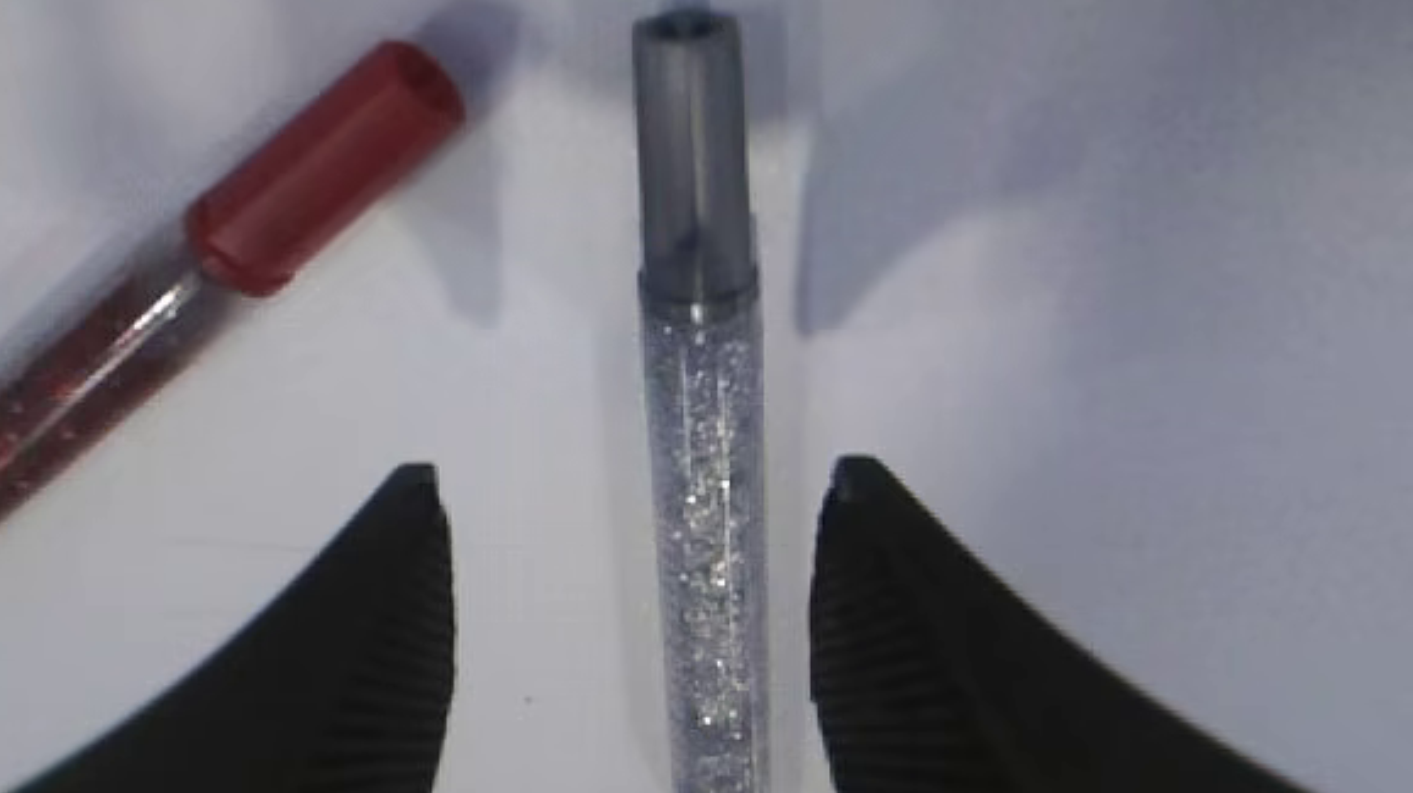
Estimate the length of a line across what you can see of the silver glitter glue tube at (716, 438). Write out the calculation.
True span ≈ 1.4 cm
Opposite edges: (651, 441), (763, 437)
Apparent span = √((763 - 651)² + (441 - 437)²) = 112 px
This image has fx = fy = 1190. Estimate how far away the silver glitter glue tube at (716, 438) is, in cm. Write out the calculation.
Depth = focal length · true span / apparent span = 1190 · 1.4 / 112 = 14.9 cm
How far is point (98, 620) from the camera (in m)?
0.176
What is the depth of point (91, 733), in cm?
18.8
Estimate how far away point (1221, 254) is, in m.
0.138
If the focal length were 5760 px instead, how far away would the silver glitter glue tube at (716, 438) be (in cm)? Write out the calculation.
Depth = focal length · true span / apparent span = 5760 · 1.4 / 112 = 72.0 cm
